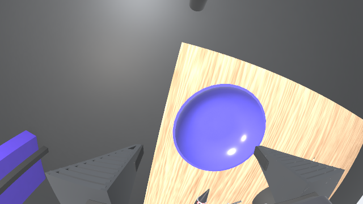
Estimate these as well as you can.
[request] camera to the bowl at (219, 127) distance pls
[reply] 218 mm
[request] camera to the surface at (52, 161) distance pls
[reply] 1051 mm
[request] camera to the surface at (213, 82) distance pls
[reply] 206 mm
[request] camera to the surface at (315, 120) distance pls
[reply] 221 mm
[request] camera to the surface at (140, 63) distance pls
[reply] 848 mm
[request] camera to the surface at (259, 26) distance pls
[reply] 786 mm
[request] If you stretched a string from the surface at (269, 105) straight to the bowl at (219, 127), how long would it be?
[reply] 85 mm
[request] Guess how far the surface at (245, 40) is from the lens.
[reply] 811 mm
